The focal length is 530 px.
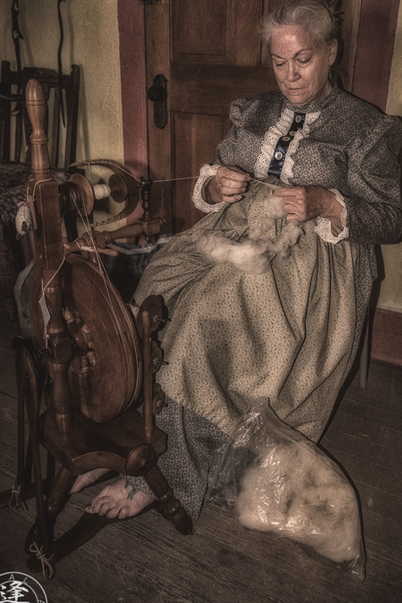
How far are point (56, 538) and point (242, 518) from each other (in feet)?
1.85

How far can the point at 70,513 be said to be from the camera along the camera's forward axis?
1722mm

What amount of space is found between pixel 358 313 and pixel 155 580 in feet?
3.44

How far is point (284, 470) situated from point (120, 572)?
542mm

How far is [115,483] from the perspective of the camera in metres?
1.71

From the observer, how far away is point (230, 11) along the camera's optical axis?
2.29 meters

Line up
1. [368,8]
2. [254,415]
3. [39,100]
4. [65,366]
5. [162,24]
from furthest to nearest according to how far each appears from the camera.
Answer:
[162,24] > [368,8] > [254,415] > [65,366] > [39,100]

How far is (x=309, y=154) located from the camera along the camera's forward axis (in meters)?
1.76

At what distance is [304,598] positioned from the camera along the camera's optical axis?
145 centimetres

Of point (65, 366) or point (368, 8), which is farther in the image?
point (368, 8)

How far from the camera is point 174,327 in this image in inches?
63.1

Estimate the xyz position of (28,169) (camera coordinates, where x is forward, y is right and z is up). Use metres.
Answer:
(2.87, -0.94, 0.72)

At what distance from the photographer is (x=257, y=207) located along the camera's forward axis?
178cm

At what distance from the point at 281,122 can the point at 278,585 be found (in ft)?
4.85

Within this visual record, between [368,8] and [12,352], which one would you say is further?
[12,352]

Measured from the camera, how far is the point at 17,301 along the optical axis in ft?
7.51

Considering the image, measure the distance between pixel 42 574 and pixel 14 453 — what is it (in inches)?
21.2

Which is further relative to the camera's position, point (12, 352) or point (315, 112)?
point (12, 352)

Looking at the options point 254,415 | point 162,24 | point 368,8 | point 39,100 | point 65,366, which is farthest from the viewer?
point 162,24

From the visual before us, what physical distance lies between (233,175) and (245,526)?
1106 mm

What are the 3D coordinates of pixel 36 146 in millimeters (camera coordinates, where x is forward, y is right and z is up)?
(1143, -355, 336)

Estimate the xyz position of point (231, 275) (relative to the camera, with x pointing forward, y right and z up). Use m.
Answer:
(1.62, 0.09, 0.08)

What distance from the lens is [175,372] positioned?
1.52 metres
